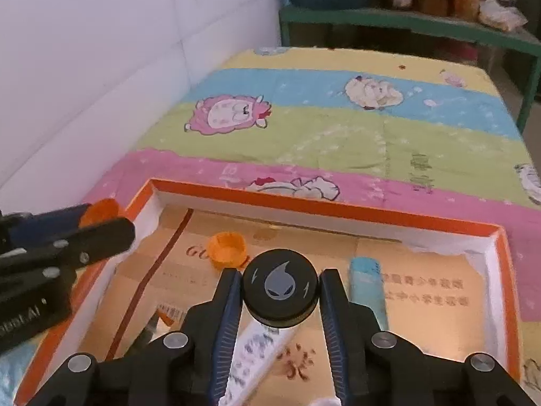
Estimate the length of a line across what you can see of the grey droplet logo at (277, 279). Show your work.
True size ≈ 1.2 cm
Edge pixels: (274, 268), (284, 299)
Size in pixels = √((284 − 274)² + (299 − 268)²) = 33 px
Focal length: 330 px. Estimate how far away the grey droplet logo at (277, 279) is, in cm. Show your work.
Depth = focal length × true size / size in pixels = 330 × 1.2 / 33 = 12.0 cm
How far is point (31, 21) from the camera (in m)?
0.21
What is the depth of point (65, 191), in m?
0.30
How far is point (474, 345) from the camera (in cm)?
17.3
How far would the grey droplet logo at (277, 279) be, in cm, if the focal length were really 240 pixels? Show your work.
Depth = focal length × true size / size in pixels = 240 × 1.2 / 33 = 8.7 cm
